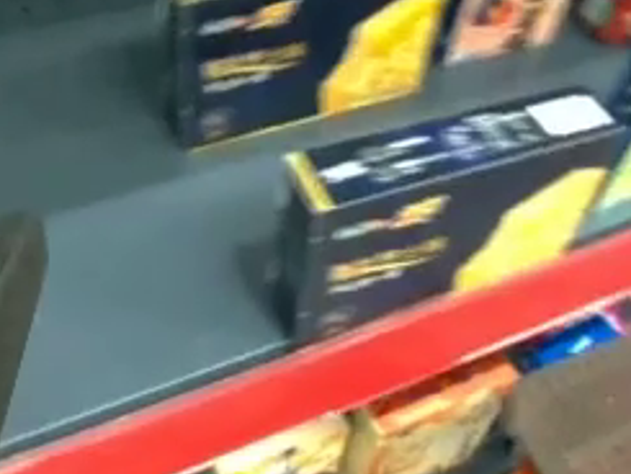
Input: Say the depth of the surface at (616, 464).
Output: Approx. 57.6 cm.
Input: Say the depth of the surface at (307, 300).
Output: Approx. 40.1 cm.
Input: Say the depth of the surface at (609, 269).
Output: Approx. 51.6 cm.
Input: Say the depth of the surface at (101, 29).
Output: Approx. 60.5 cm.
Input: Say the depth of the surface at (601, 197).
Output: Approx. 50.7 cm.
Input: Say the depth of the surface at (518, 253).
Output: Approx. 45.6 cm.
Input: Work out how far the surface at (601, 197) is from the surface at (101, 29).
Output: Approx. 35.9 cm.
Input: The surface at (518, 253) is how far from the surface at (609, 269)?
Output: Approx. 9.2 cm.
